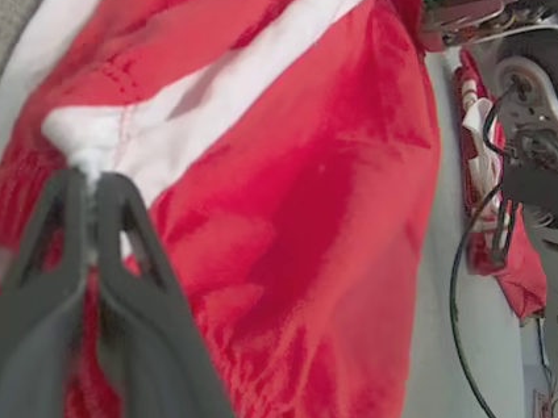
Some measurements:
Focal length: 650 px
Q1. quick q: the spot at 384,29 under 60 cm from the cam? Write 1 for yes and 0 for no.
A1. 1

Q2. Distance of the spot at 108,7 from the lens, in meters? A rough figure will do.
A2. Around 0.16 m.

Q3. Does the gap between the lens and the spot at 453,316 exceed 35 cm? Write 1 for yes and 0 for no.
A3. 1

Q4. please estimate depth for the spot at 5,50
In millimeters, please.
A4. Its depth is about 133 mm.

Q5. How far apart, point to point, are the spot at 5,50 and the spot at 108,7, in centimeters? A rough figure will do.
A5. approx 3 cm

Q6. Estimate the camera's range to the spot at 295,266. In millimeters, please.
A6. Roughly 188 mm.

